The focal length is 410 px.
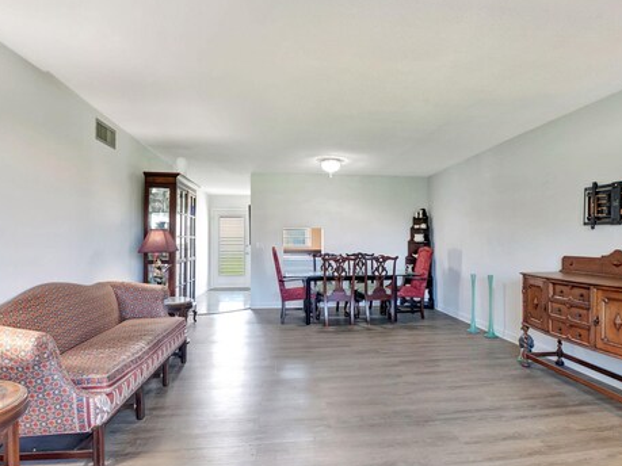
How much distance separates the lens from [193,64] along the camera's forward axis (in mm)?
2973

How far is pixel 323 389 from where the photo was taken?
11.0ft

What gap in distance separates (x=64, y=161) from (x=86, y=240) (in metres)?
0.73

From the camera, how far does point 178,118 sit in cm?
422

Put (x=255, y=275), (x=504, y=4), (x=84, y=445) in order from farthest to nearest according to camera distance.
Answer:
1. (x=255, y=275)
2. (x=84, y=445)
3. (x=504, y=4)

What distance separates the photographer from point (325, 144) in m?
5.16

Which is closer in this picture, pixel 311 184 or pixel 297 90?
pixel 297 90

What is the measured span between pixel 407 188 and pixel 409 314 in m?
2.37

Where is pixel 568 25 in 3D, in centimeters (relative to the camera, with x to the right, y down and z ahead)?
(148, -119, 232)

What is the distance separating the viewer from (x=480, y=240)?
5.54m

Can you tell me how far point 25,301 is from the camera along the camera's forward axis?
284 centimetres

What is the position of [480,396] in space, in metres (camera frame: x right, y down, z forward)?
(1.34, 1.29, 3.13)

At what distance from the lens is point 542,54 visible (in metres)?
2.67

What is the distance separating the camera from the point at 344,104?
3706 millimetres

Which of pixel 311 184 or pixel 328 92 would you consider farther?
pixel 311 184

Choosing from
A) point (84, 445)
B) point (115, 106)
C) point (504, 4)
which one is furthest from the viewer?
point (115, 106)

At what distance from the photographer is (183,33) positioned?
8.42 ft

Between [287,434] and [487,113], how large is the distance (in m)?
3.26

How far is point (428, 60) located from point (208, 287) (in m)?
8.41

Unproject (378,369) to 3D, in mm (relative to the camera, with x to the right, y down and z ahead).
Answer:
(652, 1296, 3842)

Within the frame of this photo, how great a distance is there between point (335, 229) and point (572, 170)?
4194 mm

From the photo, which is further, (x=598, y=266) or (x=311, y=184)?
(x=311, y=184)

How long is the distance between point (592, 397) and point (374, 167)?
444cm
